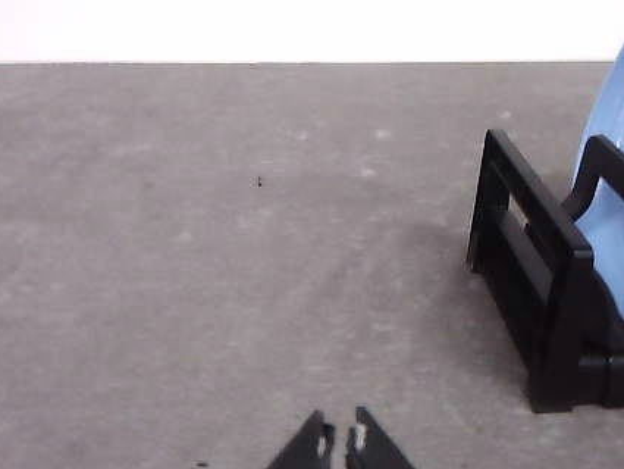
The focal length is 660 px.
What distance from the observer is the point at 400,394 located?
0.288 m

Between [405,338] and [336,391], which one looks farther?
[405,338]

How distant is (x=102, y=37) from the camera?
703mm

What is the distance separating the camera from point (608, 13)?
67.9 centimetres

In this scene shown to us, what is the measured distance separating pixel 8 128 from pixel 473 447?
0.469 meters

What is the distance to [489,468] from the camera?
252 millimetres

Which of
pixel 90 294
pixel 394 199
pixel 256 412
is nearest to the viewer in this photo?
pixel 256 412

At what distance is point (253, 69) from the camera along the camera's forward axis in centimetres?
70.2

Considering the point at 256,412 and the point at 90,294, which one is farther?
the point at 90,294

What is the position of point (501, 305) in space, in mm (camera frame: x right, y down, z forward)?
(97, 36, 335)

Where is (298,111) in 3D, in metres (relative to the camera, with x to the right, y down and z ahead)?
(-0.011, -0.109, 0.598)

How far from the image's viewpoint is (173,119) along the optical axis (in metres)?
0.579

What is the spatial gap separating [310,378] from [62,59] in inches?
21.52

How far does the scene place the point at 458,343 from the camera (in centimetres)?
31.8

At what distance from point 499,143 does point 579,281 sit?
10.8cm

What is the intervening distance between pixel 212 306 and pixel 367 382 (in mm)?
97

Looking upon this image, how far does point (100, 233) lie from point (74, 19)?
37.1 cm

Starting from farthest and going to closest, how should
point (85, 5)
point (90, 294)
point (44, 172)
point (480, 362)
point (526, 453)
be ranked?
point (85, 5)
point (44, 172)
point (90, 294)
point (480, 362)
point (526, 453)

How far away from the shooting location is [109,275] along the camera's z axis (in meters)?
0.373

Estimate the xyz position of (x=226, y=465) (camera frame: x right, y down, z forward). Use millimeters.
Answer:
(-33, 90, 256)

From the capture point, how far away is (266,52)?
70.6 centimetres

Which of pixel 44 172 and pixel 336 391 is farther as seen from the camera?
pixel 44 172

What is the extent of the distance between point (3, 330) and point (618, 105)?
0.341 metres
